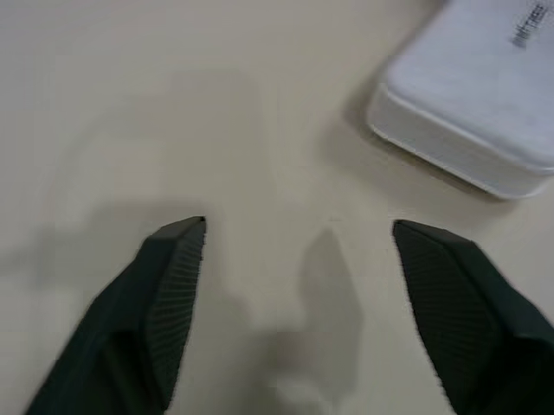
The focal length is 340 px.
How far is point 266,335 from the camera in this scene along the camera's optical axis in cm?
12.2

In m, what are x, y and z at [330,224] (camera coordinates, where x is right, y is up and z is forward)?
(0.022, -0.007, 0.142)

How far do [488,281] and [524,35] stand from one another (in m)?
0.136

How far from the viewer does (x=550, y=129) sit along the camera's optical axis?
12.2cm

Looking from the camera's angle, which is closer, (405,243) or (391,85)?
(405,243)

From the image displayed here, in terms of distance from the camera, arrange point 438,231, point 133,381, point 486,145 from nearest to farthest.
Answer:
point 133,381, point 438,231, point 486,145

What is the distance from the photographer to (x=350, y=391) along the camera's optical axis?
113mm

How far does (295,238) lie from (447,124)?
0.073m

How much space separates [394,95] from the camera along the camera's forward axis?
0.133 meters

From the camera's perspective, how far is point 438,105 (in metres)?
0.127

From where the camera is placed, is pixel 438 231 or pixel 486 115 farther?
pixel 486 115

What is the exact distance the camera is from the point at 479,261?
70mm

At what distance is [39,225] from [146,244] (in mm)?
101

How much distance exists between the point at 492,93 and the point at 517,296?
98 mm

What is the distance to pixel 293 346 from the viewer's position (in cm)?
12.0

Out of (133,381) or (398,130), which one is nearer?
(133,381)

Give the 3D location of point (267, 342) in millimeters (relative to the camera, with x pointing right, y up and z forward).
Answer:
(-3, -48, 121)

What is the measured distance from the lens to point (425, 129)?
0.135 m

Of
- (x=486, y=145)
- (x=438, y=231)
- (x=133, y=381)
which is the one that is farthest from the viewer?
(x=486, y=145)

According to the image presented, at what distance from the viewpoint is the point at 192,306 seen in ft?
0.289

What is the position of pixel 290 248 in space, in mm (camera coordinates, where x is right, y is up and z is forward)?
(6, -16, 138)

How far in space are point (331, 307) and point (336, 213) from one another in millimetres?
39

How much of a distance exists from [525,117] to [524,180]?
2.3 centimetres
